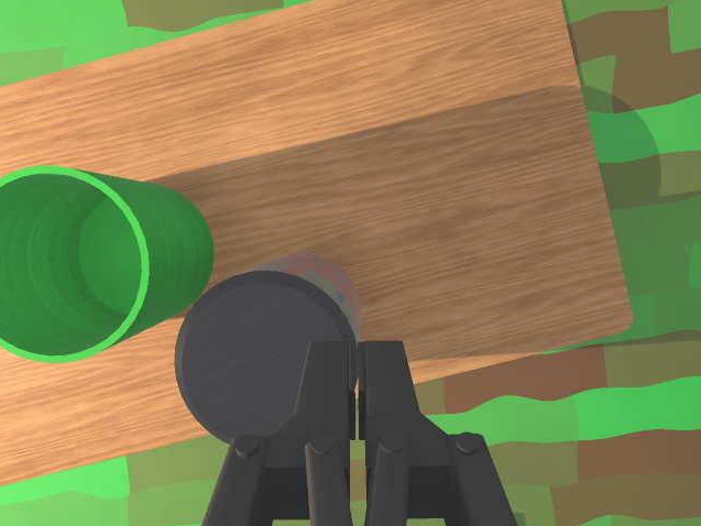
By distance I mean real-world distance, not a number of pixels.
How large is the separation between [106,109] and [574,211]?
0.27 metres

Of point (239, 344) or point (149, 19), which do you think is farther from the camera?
point (149, 19)

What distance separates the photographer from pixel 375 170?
1.020ft

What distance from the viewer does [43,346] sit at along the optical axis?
0.23 m

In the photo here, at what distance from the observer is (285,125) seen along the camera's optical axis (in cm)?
31.1

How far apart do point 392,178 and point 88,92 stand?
175 mm

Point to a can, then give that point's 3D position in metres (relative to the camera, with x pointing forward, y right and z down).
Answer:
[261,341], at (0.195, -0.031, 0.027)

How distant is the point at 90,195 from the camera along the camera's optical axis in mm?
291

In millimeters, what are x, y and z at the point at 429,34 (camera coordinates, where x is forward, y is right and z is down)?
(305, 43, -124)

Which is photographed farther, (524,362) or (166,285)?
(524,362)

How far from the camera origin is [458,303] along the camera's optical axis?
315mm

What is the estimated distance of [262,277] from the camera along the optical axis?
19.5 centimetres

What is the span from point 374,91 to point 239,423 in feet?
0.64

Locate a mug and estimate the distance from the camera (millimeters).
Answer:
(92, 260), 314 millimeters

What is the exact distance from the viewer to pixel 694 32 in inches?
11.93

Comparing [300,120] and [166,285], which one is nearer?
[166,285]

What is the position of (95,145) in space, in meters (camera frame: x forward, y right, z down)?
(0.314, -0.143, -0.065)

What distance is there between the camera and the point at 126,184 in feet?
0.80

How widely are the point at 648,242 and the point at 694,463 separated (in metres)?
0.13
